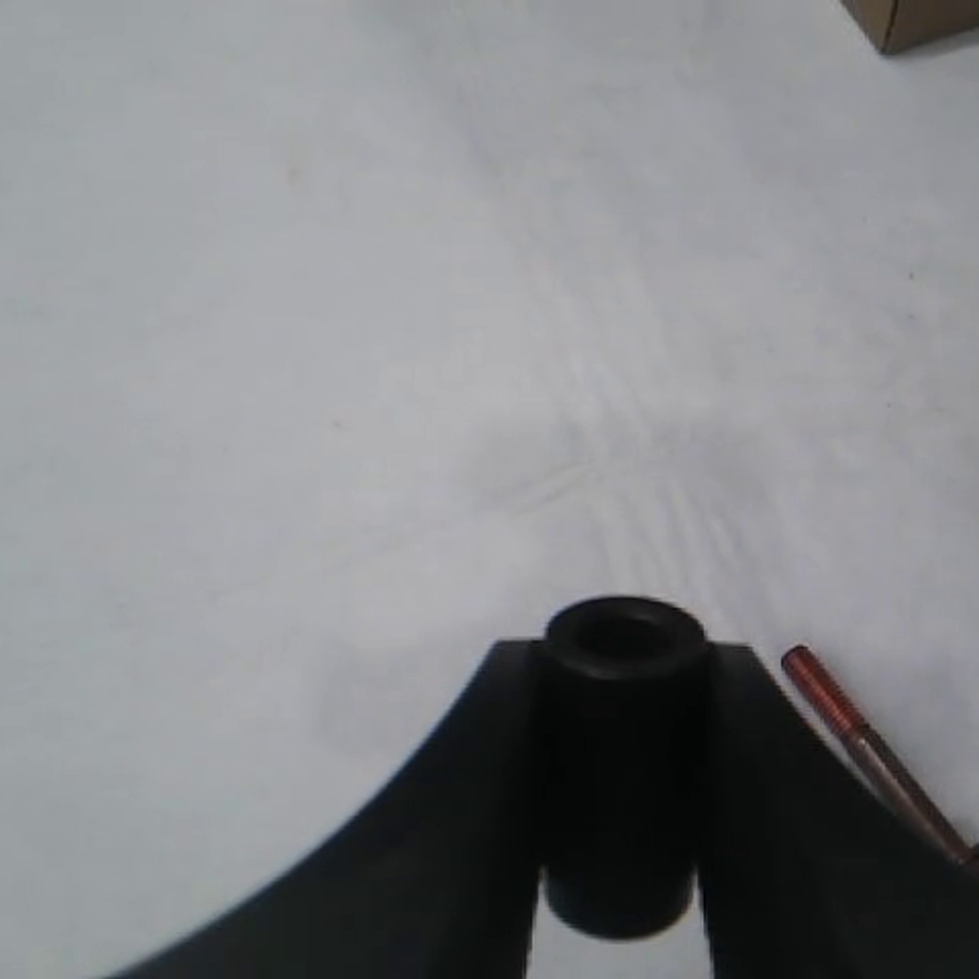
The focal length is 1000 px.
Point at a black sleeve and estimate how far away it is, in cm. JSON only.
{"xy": [621, 816], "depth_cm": 10.8}
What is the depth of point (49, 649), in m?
0.289
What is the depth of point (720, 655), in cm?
11.2
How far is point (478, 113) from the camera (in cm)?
38.5
